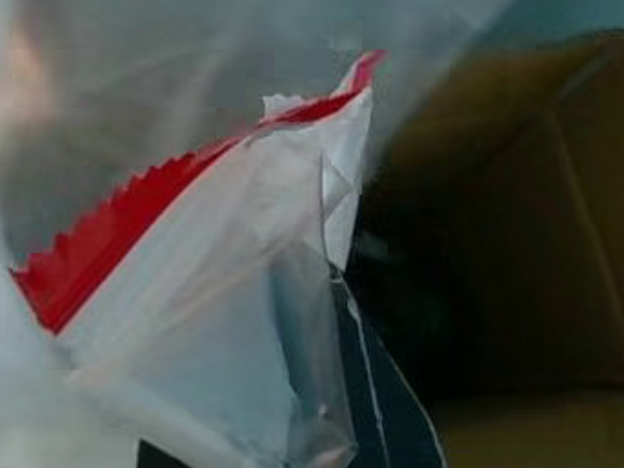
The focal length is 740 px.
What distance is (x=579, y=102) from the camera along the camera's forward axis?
45.9 cm

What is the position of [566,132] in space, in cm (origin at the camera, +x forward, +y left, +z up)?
(47.7, -15.6, 6.4)

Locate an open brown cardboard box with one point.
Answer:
(563,288)

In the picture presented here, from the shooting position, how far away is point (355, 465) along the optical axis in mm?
66

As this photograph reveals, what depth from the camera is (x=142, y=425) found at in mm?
62

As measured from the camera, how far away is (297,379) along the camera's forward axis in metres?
0.069

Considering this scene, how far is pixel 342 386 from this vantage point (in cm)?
6.9

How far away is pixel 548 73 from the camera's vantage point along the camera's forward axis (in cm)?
44.2

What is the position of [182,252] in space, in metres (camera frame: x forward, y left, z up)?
(0.067, 0.012, -0.002)

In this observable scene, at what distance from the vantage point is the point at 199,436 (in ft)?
0.207

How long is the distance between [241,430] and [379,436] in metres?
0.012

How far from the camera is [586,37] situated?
42.9cm

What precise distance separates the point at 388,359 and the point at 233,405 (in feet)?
0.051
